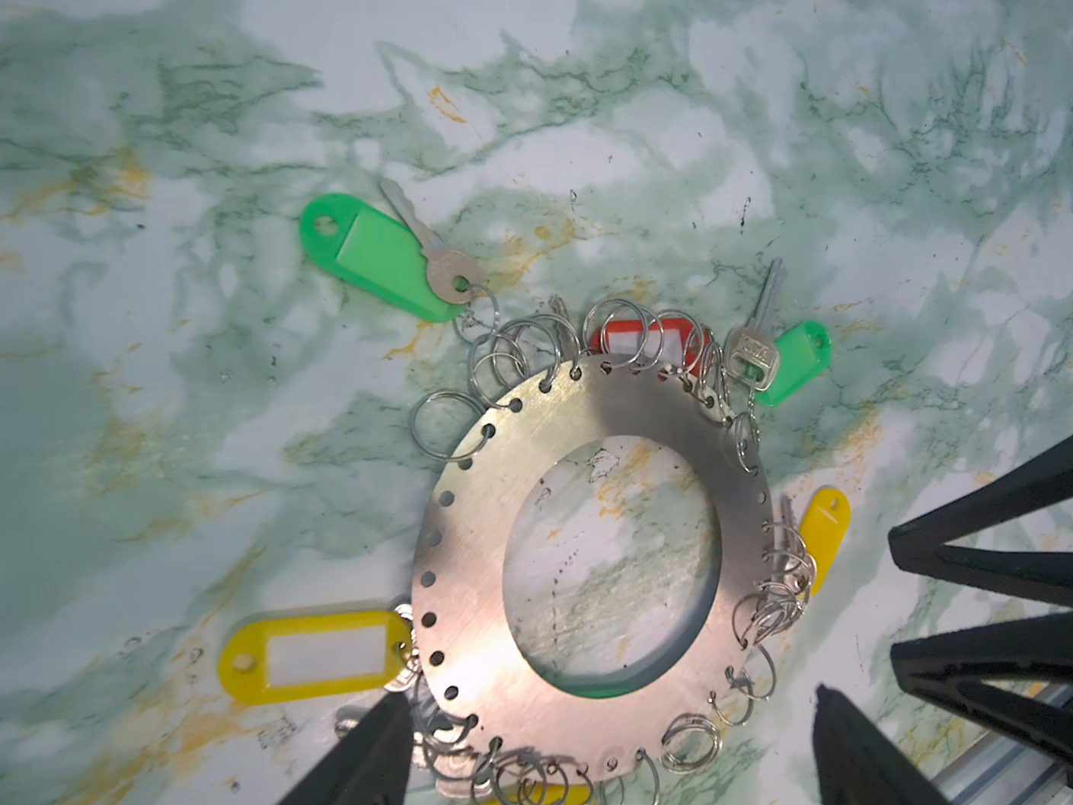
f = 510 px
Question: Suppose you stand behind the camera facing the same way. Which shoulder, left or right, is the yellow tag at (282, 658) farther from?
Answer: right

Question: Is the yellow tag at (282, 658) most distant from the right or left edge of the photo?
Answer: right

